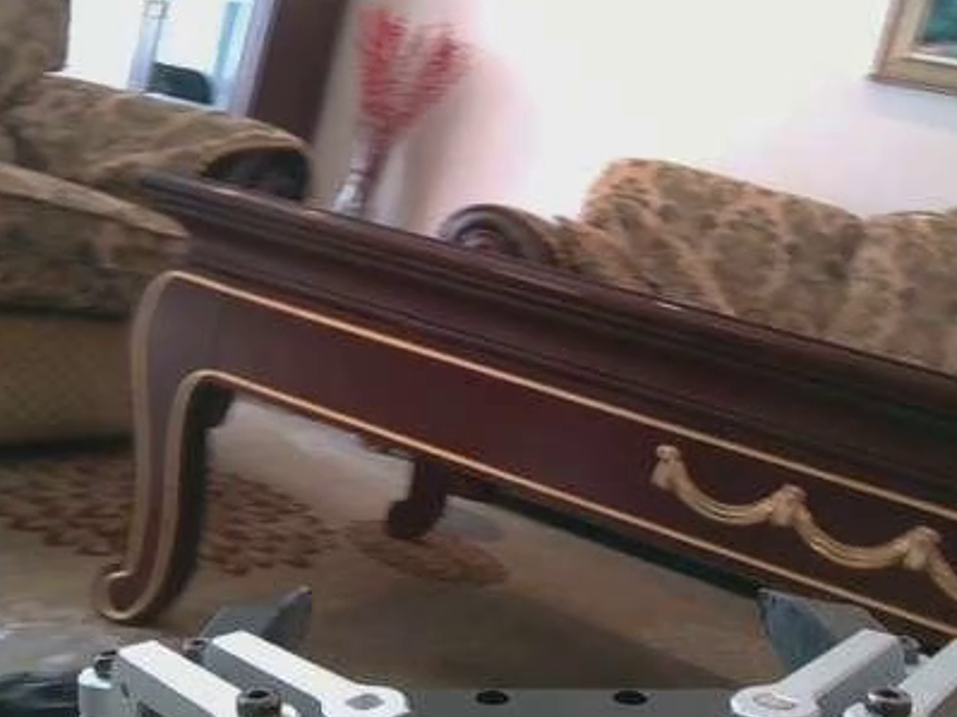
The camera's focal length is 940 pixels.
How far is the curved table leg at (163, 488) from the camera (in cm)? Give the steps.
Actual size ≈ 38.6 cm
Edges: (144, 620), (193, 285)
Apparent size = √((193 - 144)² + (620 - 285)²) = 339 px
Depth = focal length · actual size / apparent size = 940 · 38.6 / 339 = 107.0 cm
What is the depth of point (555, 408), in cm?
87.9
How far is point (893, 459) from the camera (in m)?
0.771
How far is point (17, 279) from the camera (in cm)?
131.8
